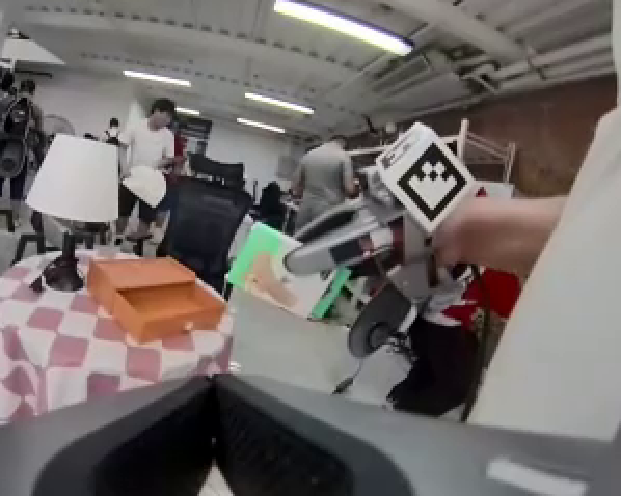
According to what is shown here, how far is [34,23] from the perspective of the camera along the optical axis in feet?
7.824

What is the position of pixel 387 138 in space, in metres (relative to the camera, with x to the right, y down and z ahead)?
(1.032, -1.385, 4.066)

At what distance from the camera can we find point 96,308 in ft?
1.876

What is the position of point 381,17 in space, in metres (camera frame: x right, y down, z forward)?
(0.790, -2.085, 2.617)

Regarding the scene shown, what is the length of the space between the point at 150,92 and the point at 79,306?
4.692 m

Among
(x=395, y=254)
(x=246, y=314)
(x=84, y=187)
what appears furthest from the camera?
(x=246, y=314)

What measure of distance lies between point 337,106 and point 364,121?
507mm

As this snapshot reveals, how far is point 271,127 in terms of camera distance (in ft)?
15.800

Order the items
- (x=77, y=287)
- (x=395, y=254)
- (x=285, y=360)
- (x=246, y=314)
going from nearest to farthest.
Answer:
(x=395, y=254) → (x=77, y=287) → (x=285, y=360) → (x=246, y=314)

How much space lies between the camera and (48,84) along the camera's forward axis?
3.387m

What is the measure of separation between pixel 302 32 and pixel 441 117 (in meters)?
1.964

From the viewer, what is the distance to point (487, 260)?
0.352 m

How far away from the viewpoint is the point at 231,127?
15.512 feet

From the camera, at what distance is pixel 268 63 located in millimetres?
3908

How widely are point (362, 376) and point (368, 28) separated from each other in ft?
8.595

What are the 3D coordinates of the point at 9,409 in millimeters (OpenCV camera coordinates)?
(-578, 361, 407)

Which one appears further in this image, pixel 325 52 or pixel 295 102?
pixel 295 102

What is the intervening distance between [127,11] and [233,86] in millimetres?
1929

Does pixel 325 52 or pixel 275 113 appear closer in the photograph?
pixel 325 52

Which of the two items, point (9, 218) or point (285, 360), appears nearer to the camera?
point (9, 218)

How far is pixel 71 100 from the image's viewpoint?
3.587 meters

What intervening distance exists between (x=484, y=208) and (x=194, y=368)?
0.540m

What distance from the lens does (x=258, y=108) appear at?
4.536 meters
